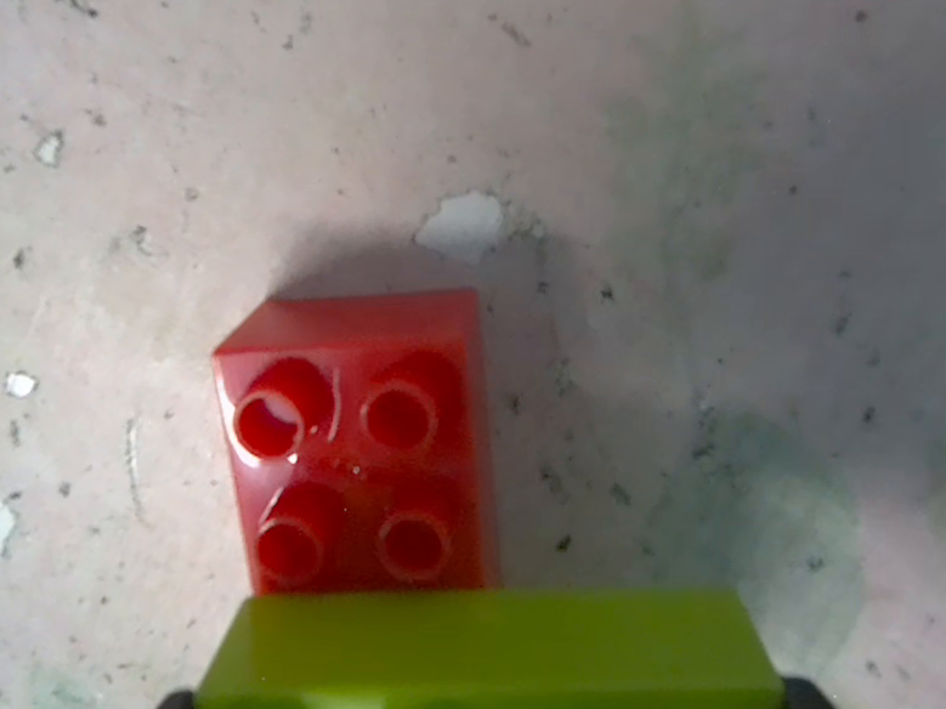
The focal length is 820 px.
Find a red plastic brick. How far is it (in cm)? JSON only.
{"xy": [349, 380], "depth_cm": 9.6}
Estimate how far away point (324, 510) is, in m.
0.097
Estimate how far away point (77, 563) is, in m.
0.135
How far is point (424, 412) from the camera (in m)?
0.096
